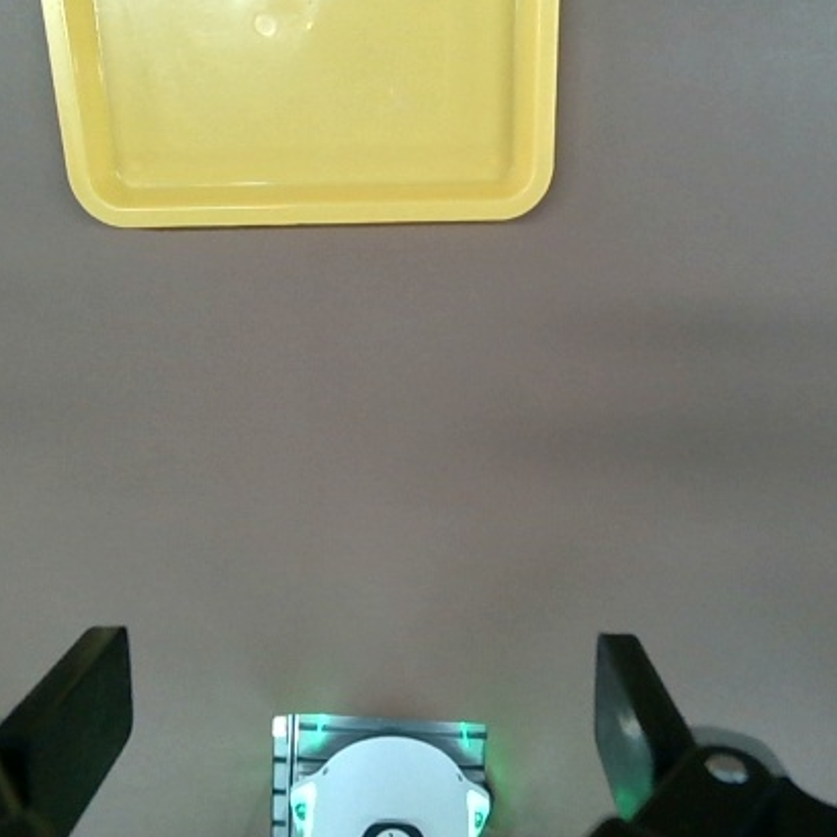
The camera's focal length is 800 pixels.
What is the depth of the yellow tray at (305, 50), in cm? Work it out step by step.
Physical size ≈ 33.4 cm
Opposite edges: (50, 47), (557, 47)
Size in pixels = 557 - 50 = 507 px
Distance from the camera = focal length · physical size / size in pixels = 800 · 33.4 / 507 = 52.7 cm
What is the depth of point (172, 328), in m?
0.606
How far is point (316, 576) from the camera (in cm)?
67.8
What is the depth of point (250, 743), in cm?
73.5
